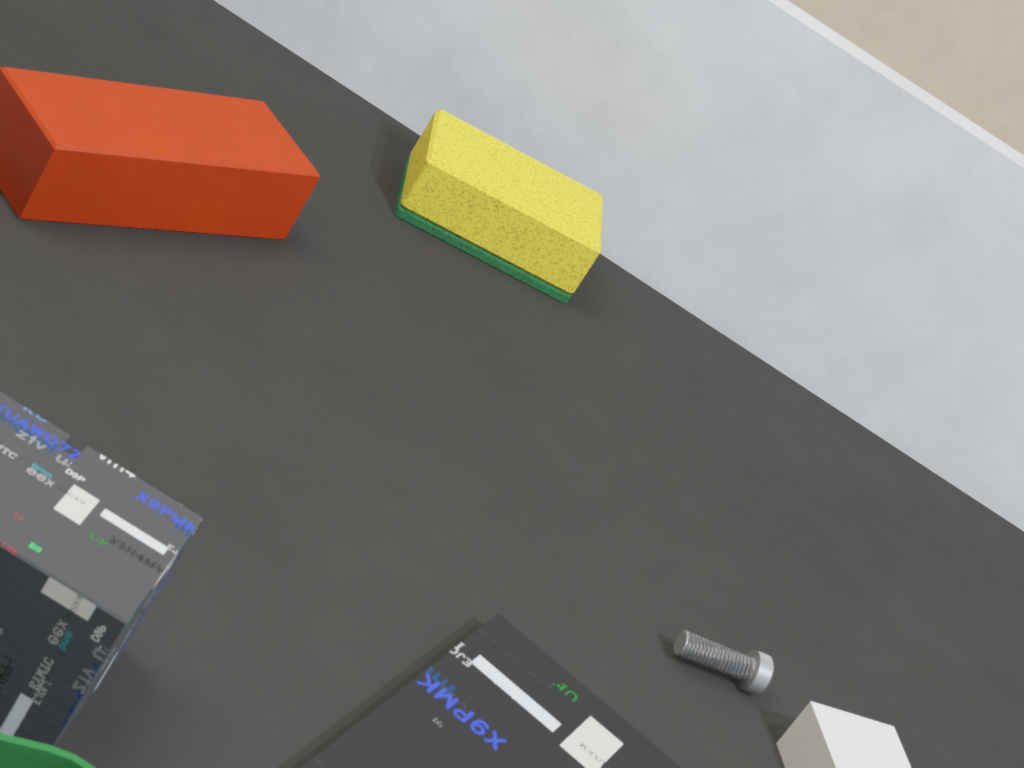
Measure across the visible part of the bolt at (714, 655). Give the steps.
True span ≈ 4.6 cm
Edges: (675, 640), (771, 678)
Apparent span = sqrt((771 - 675)^2 + (678 - 640)^2) = 103 px
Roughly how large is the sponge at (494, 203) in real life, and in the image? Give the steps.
True span ≈ 11.6 cm
Edges: (408, 157), (596, 257)
Apparent span = sqrt((596 - 408)^2 + (257 - 157)^2) = 213 px
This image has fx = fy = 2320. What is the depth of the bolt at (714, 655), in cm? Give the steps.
Depth = focal length * true span / apparent span = 2320 * 4.6 / 103 = 103.6 cm
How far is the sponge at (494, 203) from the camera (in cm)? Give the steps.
Depth = focal length * true span / apparent span = 2320 * 11.6 / 213 = 126.3 cm
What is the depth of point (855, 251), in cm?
130.8
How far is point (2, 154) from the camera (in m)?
1.04
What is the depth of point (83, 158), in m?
1.02
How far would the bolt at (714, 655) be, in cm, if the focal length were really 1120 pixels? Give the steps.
Depth = focal length * true span / apparent span = 1120 * 4.6 / 103 = 50.0 cm
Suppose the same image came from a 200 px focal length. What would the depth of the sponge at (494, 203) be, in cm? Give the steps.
Depth = focal length * true span / apparent span = 200 * 11.6 / 213 = 10.9 cm
